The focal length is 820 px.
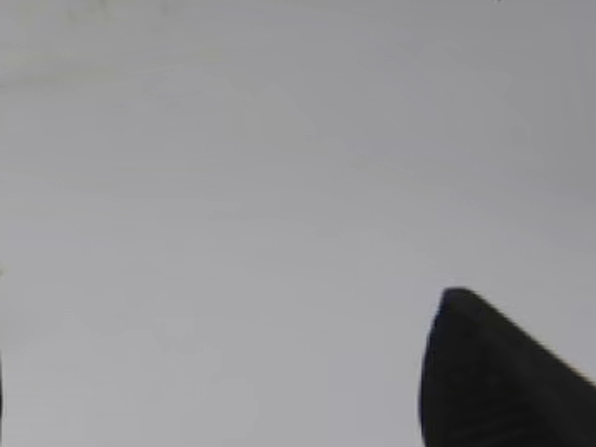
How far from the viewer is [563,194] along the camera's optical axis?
0.415 meters

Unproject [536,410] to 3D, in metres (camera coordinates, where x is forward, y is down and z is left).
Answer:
(0.091, 0.020, -0.025)

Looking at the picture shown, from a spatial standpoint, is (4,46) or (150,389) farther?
(4,46)

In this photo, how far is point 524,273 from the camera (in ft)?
1.265

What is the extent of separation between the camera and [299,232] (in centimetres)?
38.4

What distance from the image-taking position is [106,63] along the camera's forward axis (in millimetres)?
433

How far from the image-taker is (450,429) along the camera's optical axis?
114 millimetres

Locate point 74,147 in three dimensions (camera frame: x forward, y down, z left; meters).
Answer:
(0.397, -0.038, 0.110)

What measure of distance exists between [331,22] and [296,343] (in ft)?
0.676

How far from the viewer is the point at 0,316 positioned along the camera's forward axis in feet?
1.116

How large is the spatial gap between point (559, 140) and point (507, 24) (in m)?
0.088

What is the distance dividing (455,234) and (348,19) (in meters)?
0.153

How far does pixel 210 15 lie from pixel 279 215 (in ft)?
0.469

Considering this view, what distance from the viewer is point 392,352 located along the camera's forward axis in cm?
35.4

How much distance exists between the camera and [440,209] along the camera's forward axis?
401mm

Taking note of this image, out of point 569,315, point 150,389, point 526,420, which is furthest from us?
point 569,315

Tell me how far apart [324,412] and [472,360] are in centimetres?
23.6

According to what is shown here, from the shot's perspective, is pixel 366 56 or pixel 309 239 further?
pixel 366 56

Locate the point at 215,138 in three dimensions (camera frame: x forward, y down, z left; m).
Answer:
(0.411, -0.043, 0.041)

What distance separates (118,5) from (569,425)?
1.374 feet

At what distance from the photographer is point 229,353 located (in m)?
0.344

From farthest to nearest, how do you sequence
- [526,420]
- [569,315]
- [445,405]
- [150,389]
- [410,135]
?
1. [410,135]
2. [569,315]
3. [150,389]
4. [445,405]
5. [526,420]
